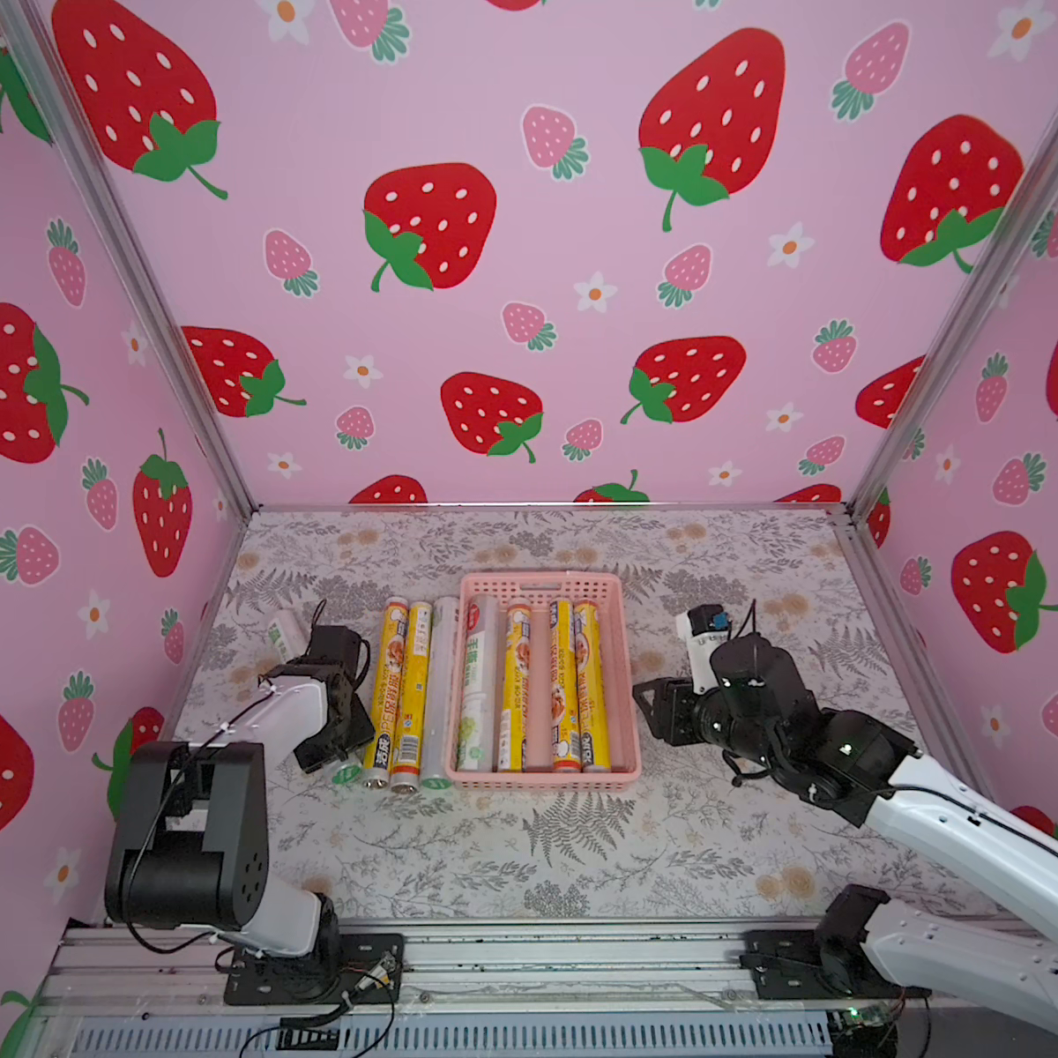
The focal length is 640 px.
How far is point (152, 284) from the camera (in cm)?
91.0
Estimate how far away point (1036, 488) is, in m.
0.848
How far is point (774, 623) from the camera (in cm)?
107.7
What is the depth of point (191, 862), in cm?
45.0
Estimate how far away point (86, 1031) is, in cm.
71.8
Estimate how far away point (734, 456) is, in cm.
119.1
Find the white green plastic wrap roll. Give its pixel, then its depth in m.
(482, 654), 0.981 m
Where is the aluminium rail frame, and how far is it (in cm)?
(106, 991), 74.0 cm
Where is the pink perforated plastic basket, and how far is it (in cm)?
(610, 588), 103.1 cm
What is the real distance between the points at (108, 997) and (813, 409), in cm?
129.9
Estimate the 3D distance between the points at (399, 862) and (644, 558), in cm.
64.5
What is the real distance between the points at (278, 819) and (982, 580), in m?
1.055
